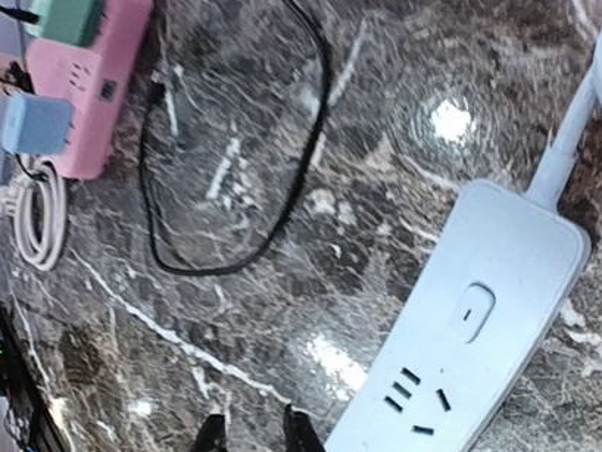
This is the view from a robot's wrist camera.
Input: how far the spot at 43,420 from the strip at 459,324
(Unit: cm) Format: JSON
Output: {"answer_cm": 46.8}
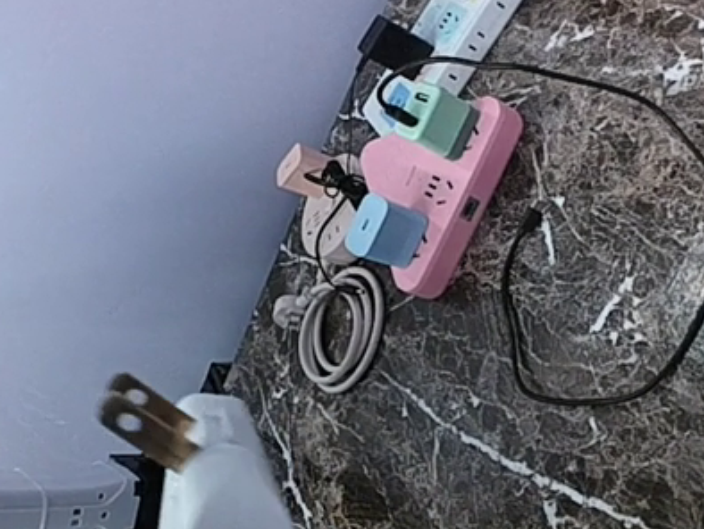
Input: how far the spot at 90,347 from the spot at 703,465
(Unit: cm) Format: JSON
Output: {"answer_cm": 67.2}
